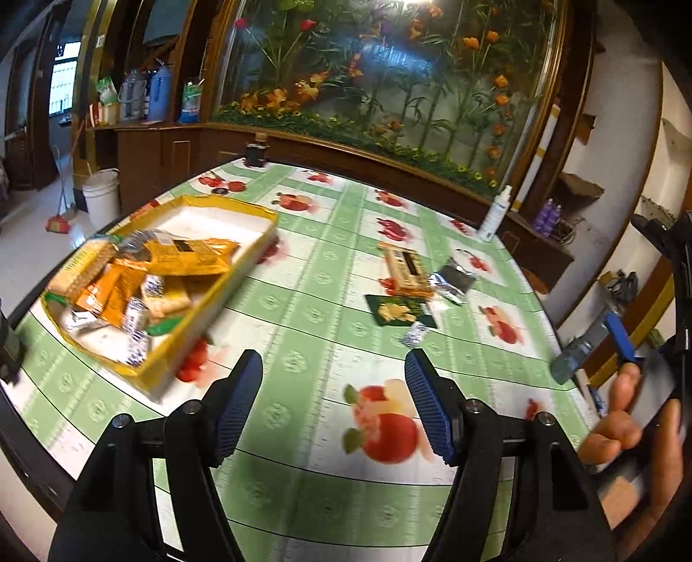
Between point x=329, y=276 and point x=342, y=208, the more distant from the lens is point x=342, y=208.
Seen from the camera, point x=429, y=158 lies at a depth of 126.3 cm.
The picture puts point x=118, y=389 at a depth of 16.2 cm.
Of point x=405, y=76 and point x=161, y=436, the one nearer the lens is point x=161, y=436.
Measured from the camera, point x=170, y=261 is 20.8 cm away.
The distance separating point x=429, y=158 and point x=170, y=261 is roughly 141.0 cm.
